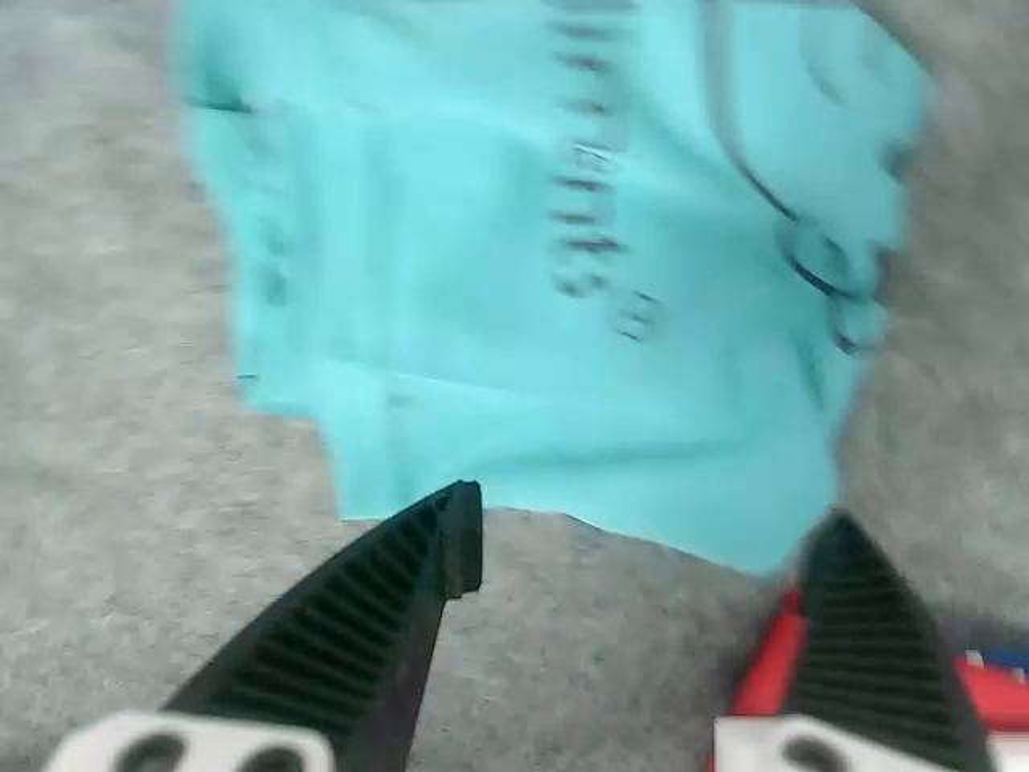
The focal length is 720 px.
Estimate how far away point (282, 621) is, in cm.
9.2
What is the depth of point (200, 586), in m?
0.240
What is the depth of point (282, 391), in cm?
21.7
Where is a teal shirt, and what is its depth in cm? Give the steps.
Location: (531, 240)
Opposite edges: (233, 287), (875, 287)
Size in the image = 875 − 233 = 642 px
Real size ≈ 18.3 cm
Distance from the camera = focal length × real size / size in the image = 720 × 18.3 / 642 = 20.5 cm
